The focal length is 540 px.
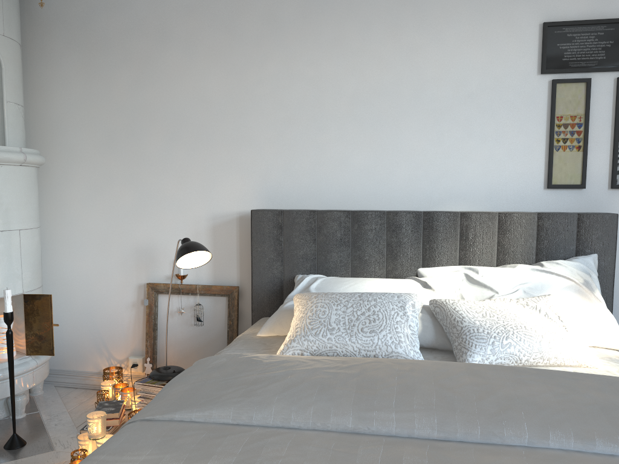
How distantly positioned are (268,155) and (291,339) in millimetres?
1182

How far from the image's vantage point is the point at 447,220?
2.48m

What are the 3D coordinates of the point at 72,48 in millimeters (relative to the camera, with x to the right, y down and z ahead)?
(-1302, -1067, 2949)

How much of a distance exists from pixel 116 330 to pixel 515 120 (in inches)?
94.5

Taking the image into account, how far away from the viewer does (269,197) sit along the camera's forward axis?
2811mm

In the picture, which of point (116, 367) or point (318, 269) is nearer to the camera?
point (318, 269)

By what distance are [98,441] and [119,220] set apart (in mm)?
1215

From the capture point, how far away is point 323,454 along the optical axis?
120cm

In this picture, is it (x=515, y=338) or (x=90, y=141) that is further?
(x=90, y=141)

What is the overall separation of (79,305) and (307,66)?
1858 millimetres

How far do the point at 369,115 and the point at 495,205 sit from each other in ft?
2.50

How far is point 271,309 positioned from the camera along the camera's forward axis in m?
2.69

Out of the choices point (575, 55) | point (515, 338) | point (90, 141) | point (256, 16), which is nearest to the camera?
point (515, 338)

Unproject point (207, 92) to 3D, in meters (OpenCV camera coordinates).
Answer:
(-0.54, -0.79, 2.82)

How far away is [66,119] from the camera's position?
3.00m

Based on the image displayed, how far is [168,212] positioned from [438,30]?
1.67m

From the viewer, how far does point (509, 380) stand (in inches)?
59.2

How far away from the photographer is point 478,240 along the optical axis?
2466 mm

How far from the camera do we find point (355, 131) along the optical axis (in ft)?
8.84

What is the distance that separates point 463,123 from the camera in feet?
8.49

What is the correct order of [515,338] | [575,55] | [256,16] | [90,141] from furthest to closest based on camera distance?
[90,141] > [256,16] > [575,55] > [515,338]

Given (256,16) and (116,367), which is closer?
(256,16)

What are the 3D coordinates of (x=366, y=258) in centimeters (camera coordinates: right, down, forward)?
(27, 8, 257)
